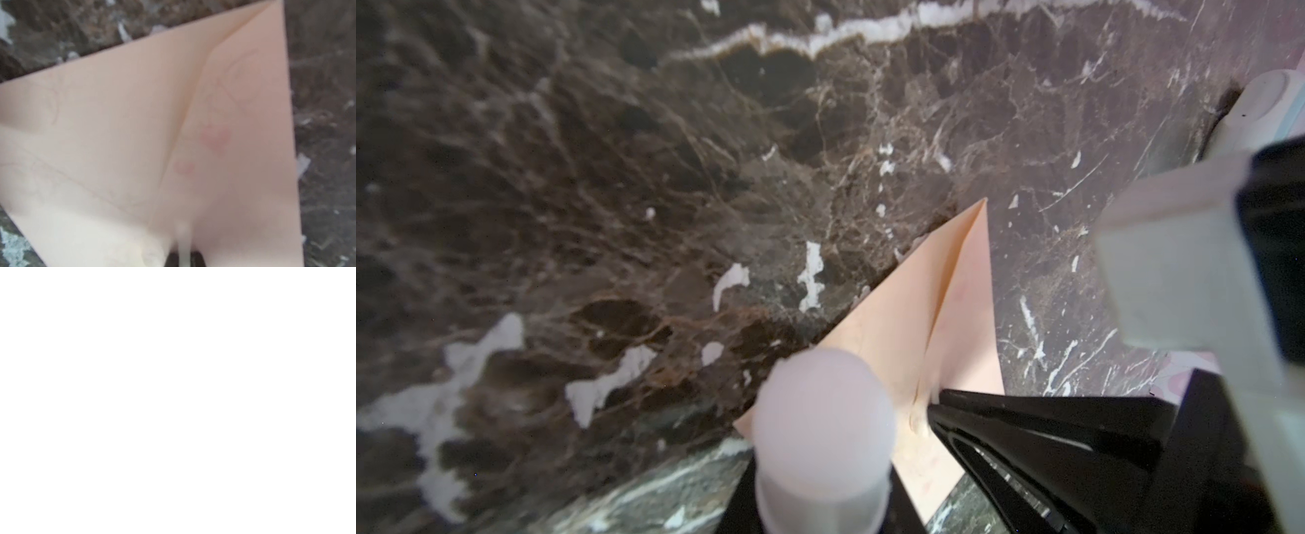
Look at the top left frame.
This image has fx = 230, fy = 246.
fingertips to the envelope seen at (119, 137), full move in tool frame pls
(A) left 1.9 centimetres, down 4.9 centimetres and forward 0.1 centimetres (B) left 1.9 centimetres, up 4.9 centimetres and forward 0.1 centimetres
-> B
